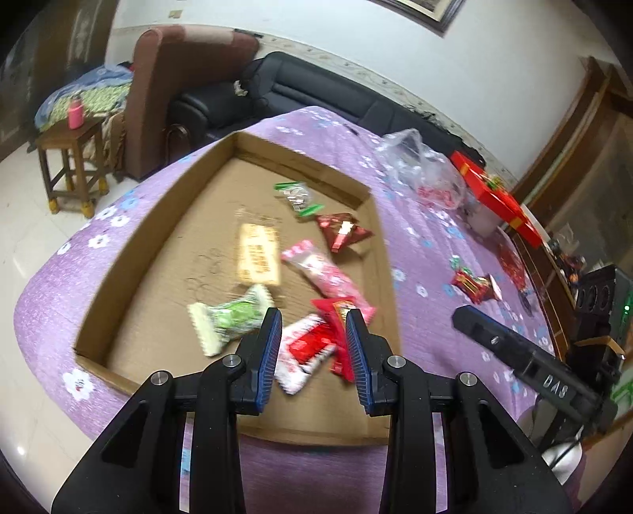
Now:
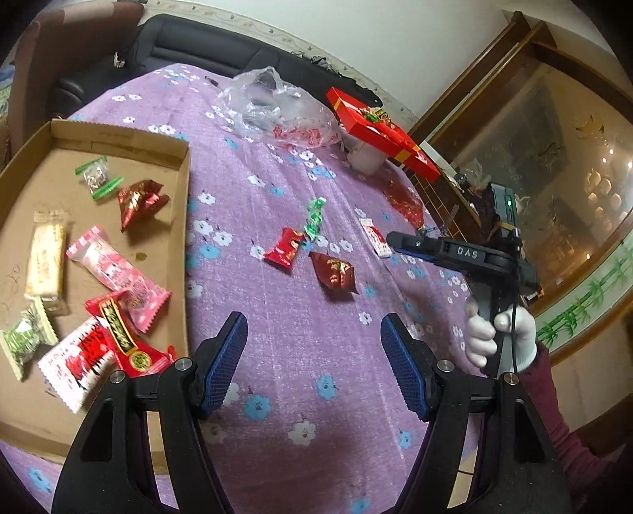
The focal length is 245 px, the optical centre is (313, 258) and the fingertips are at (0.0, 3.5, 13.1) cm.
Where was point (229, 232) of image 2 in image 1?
[402, 271]
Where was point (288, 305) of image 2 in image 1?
[440, 335]
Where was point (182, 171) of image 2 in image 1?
[362, 211]
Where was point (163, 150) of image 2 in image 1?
[348, 190]
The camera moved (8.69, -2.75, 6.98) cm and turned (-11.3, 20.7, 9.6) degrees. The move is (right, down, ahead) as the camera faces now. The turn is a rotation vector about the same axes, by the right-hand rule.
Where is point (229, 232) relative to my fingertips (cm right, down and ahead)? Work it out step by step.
Same point in image 1: (402, 271)
Lens distortion: too large to triangulate
Depth ≈ 24.9 cm
Right of the camera ≈ -9.0 cm
Down from the camera ≈ -2.8 cm
From the fingertips = (right, down, depth) - fingertips = (-9.0, -2.8, 24.9) - (0.0, 3.5, 13.1) = (-9.0, -6.3, 11.8) cm
Between the fingers? no
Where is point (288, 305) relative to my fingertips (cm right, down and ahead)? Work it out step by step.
Same point in image 1: (440, 335)
Lens distortion: too large to triangulate
Depth ≈ 24.0 cm
Right of the camera = (x - centre x) * depth / focal length = (288 - 313) * 24.0 / 245 = -2.4 cm
Down from the camera = (y - centre y) * depth / focal length = (305 - 258) * 24.0 / 245 = 4.6 cm
From the fingertips = (right, down, depth) - fingertips = (-2.4, 4.6, 24.0) - (0.0, 3.5, 13.1) = (-2.4, 1.1, 10.9) cm
Between the fingers? no
